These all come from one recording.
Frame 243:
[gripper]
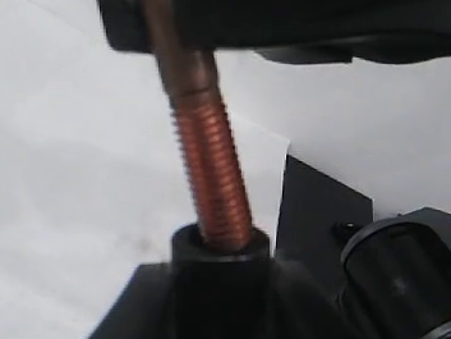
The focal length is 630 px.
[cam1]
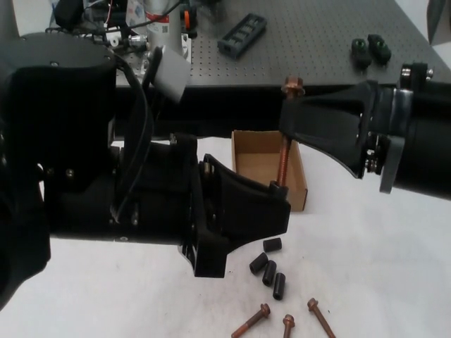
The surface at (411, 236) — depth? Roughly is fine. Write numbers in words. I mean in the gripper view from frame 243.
thirty-six centimetres
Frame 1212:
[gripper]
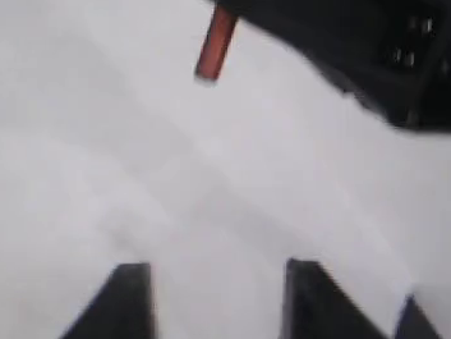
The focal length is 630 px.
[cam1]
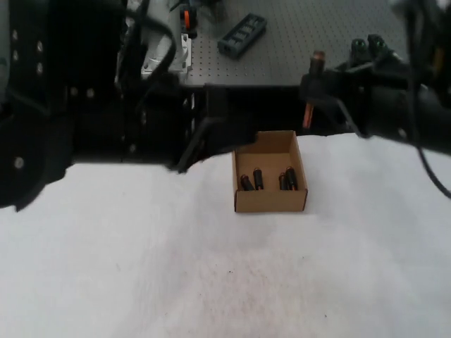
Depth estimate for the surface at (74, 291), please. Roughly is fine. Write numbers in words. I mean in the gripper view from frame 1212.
forty-one centimetres
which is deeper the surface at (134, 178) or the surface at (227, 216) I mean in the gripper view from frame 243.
the surface at (134, 178)
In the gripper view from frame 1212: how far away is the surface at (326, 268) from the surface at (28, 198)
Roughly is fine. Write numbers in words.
thirty-one centimetres
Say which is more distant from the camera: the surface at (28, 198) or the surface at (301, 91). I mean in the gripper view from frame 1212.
the surface at (301, 91)
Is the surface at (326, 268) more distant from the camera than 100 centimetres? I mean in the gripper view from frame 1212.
nope
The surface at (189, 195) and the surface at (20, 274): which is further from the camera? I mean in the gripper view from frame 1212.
the surface at (189, 195)
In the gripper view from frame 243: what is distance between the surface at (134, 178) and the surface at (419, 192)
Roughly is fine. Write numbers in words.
thirty-one centimetres
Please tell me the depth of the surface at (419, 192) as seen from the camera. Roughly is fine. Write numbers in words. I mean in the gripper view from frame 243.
sixty-nine centimetres
